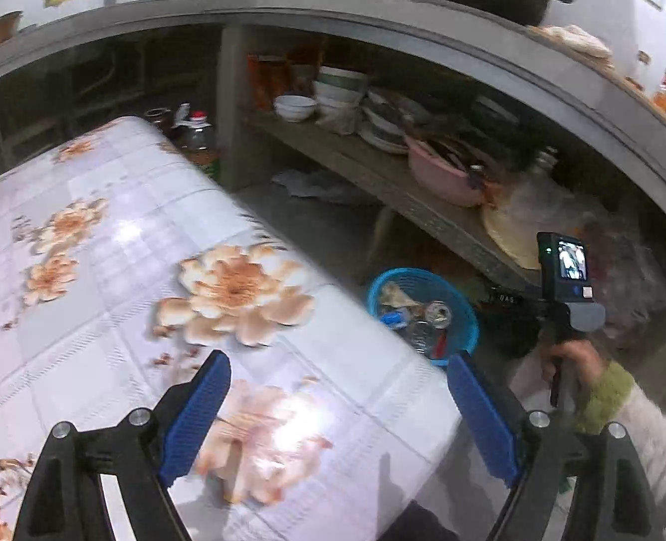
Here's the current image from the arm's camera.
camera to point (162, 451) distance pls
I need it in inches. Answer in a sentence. In camera coordinates, point (162, 451) has a depth of 2.4 inches.
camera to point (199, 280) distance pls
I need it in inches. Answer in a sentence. In camera coordinates, point (199, 280) has a depth of 9.6 inches.
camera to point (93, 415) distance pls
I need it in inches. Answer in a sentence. In camera coordinates, point (93, 415) has a depth of 5.7 inches.
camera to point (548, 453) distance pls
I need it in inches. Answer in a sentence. In camera coordinates, point (548, 453) has a depth of 2.1 inches.
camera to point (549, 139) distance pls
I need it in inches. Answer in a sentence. In camera coordinates, point (549, 139) has a depth of 26.0 inches.
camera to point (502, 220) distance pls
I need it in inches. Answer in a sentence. In camera coordinates, point (502, 220) has a depth of 21.8 inches.
